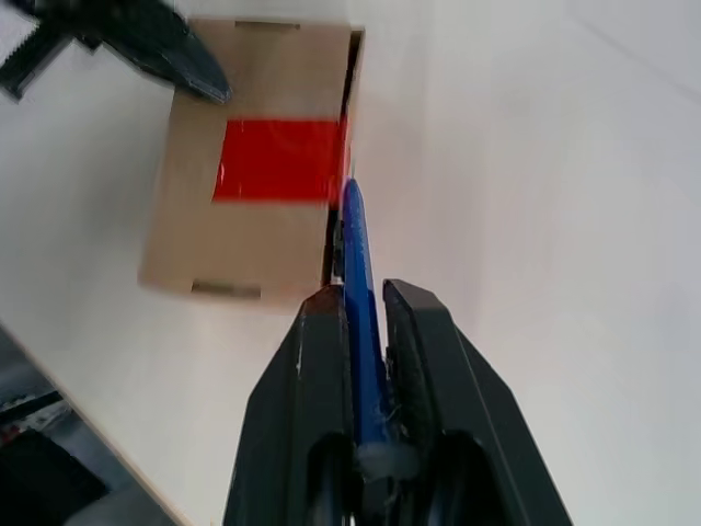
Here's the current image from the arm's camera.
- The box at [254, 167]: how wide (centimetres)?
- Around 7.8 cm.
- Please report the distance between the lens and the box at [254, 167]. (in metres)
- Around 0.175 m.
